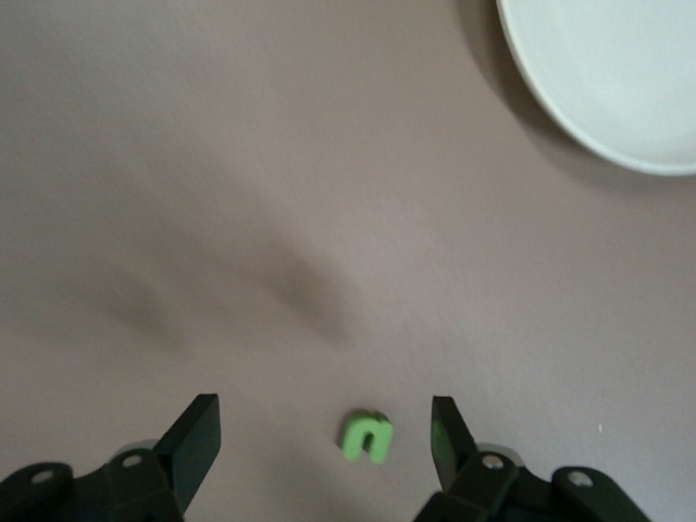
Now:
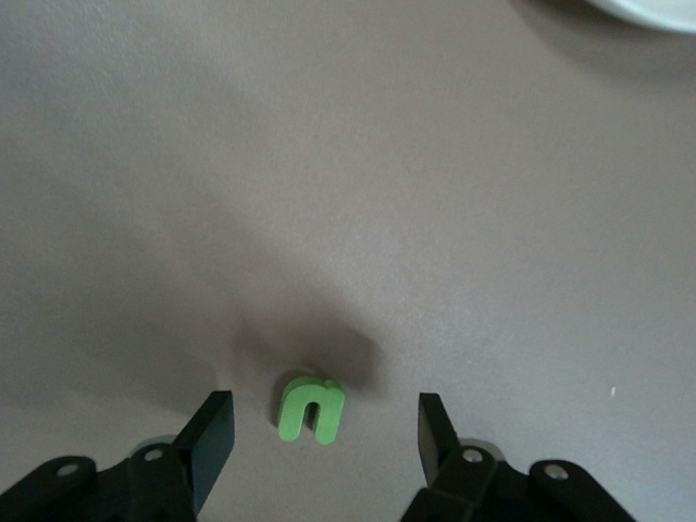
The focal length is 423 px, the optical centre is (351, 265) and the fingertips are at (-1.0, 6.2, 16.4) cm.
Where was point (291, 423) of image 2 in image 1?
[353, 448]
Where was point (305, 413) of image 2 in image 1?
[363, 440]
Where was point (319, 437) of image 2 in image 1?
[373, 458]
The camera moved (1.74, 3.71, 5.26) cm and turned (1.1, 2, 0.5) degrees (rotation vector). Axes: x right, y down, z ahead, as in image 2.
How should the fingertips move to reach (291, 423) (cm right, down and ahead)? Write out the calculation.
Match in image 1: (353, 448)
Lens distortion: small
Without the rotation = (353, 448) rotated by (-1.1, -2, -0.5) degrees = (340, 458)
Shift in x = 340 − 291 = 49 px
Pixels from centre = 340 − 351 = -11 px
Depth = (focal length × move right − pixels from centre × move ahead) / shift = (423 × 1.74 − (-11) × 5.26) / 49 = (736.02 − (-57.86)) / 49 = 793.88 / 49 = 16.2 cm
Right of the camera = (x − centre x) × depth / focal length = (291 − 351) × 16.2 / 423 = -2.3 cm
Down from the camera = (y − centre y) × depth / focal length = (423 − 265) × 16.2 / 423 = 6.1 cm
Offset = (right, down, depth) − fingertips = (-2.3, 6.1, 16.2) − (-1.0, 6.2, 16.4) = (-1.3, -0.1, -0.2) cm
Between the fingers? yes
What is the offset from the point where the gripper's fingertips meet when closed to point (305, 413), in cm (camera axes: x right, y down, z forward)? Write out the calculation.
Match in image 1: (363, 440)
Lens distortion: small
Without the rotation = (363, 440) rotated by (-1.1, -2, -0.5) degrees = (350, 449)
Shift in x = 350 − 305 = 45 px
Pixels from centre = 350 − 351 = -1 px
Depth = (focal length × move right − pixels from centre × move ahead) / shift = (423 × 1.74 − (-1) × 5.26) / 45 = (736.02 − (-5.26)) / 45 = 741.28 / 45 = 16.5 cm
Right of the camera = (x − centre x) × depth / focal length = (305 − 351) × 16.5 / 423 = -1.8 cm
Down from the camera = (y − centre y) × depth / focal length = (413 − 265) × 16.5 / 423 = 5.8 cm
Offset = (right, down, depth) − fingertips = (-1.8, 5.8, 16.5) − (-1.0, 6.2, 16.4) = (-0.8, -0.4, 0.1) cm
Between the fingers? yes
